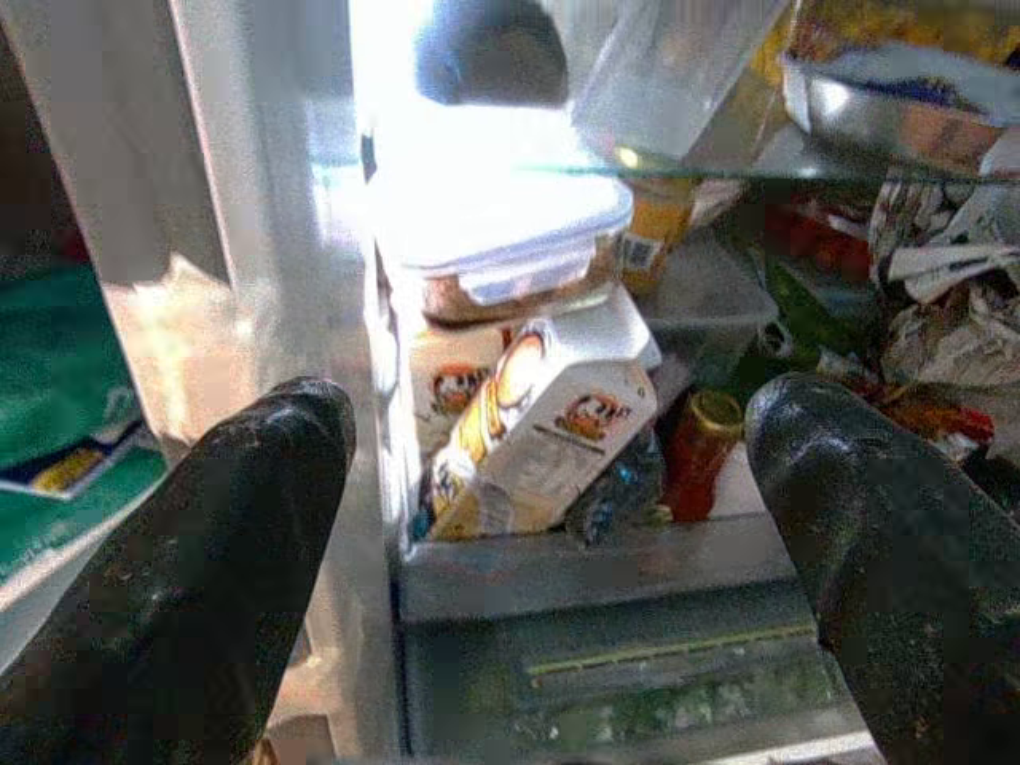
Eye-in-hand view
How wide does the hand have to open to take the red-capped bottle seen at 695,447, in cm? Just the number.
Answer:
3.8
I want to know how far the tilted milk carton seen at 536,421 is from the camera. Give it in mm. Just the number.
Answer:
365
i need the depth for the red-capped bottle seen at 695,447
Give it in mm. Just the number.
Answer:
420
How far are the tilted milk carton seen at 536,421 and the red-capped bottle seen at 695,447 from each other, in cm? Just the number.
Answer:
12.0
